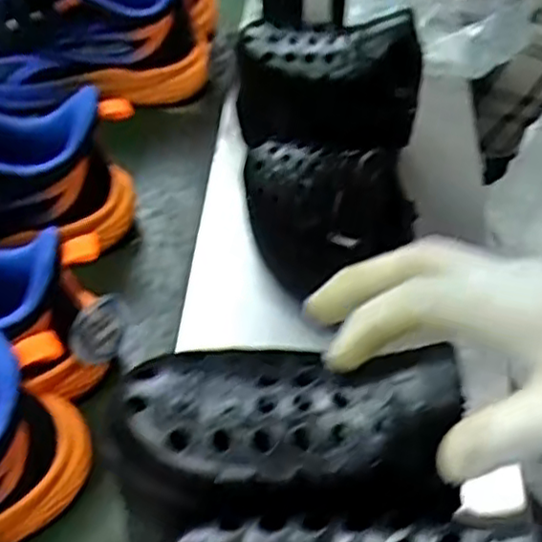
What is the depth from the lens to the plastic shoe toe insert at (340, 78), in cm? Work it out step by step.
Edge pixels: (238, 78), (420, 78)
Actual size parallel to the image plane ≈ 13.9 cm
Apparent size = 420 − 238 = 182 px
Focal length ≈ 690 px
Depth = focal length × actual size ÷ apparent size = 690 × 13.9 ÷ 182 = 52.7 cm
